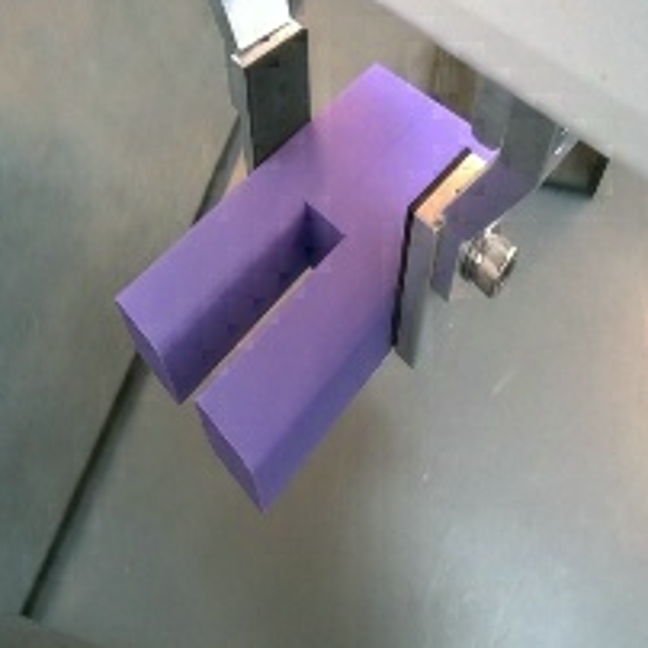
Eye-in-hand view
Would you say point (296, 344) is behind point (303, 94), depth-wise, from the camera's view?

no

Which of point (357, 348) and point (588, 476) is at the front, depth-wise?

point (357, 348)

depth from camera for point (627, 174)
No need to be exact.

approx. 315 mm

In this photo, does point (482, 575) lie less than 250 mm from the point the shot was taken from?

yes

What's the distance from my viewpoint to point (113, 550)? No need to be exact.

approx. 205 mm

Tell me the distance between point (357, 348) and point (482, 575). No need to be exact.

approx. 118 mm

